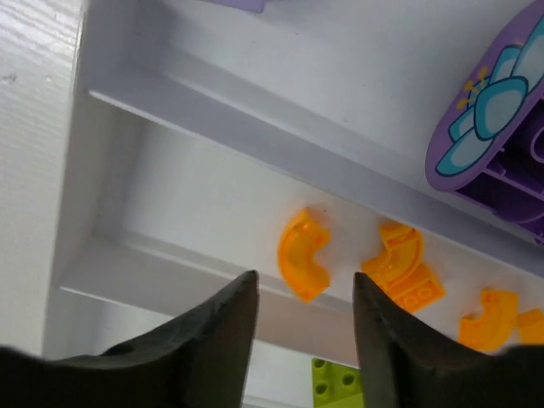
> The direction from the green lego seen at (336, 383) to the orange lego seen at (304, 236) in the image: down or up?
Up.
> To back the gripper away from the green lego seen at (336, 383) along the image's horizontal axis, should it move left or right?
Left.
